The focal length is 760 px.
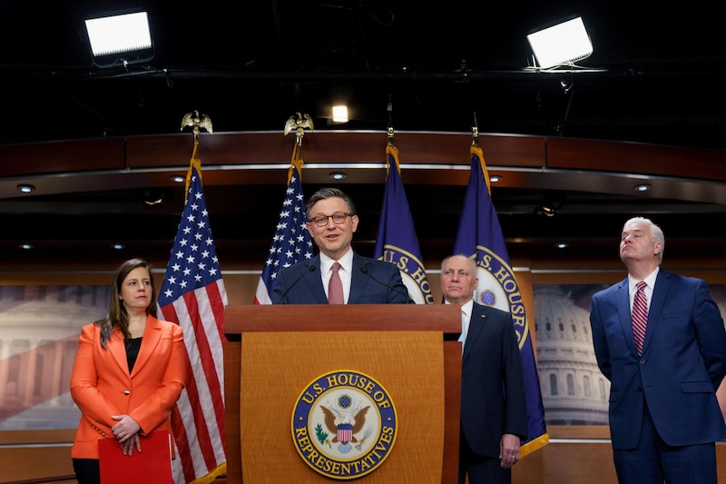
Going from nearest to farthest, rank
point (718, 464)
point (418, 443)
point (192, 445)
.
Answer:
1. point (418, 443)
2. point (192, 445)
3. point (718, 464)

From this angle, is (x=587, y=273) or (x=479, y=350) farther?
(x=587, y=273)

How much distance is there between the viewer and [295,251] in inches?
181

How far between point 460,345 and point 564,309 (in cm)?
433

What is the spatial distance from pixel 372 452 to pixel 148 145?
3552 millimetres

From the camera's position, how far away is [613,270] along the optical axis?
622cm

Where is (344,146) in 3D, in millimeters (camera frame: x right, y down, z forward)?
(-120, -612, 4883)

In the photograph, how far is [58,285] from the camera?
245 inches

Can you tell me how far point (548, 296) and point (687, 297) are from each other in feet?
9.10

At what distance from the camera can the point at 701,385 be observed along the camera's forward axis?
331cm

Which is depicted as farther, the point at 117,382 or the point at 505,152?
the point at 505,152

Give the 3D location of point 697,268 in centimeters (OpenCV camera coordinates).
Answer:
(272, 21, 618)

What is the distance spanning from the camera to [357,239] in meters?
6.05

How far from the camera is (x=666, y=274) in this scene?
351 centimetres

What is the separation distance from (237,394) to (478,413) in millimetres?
1696

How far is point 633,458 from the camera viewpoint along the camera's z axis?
3.30 m

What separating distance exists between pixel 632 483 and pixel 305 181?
9.28 ft

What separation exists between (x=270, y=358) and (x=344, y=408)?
0.75 feet

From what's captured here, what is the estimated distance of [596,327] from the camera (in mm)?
3656

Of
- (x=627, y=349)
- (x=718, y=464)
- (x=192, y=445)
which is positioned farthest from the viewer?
(x=718, y=464)

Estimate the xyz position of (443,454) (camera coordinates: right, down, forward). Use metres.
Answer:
(0.21, 0.55, 1.96)

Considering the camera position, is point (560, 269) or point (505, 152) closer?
point (505, 152)

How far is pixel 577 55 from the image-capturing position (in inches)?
183
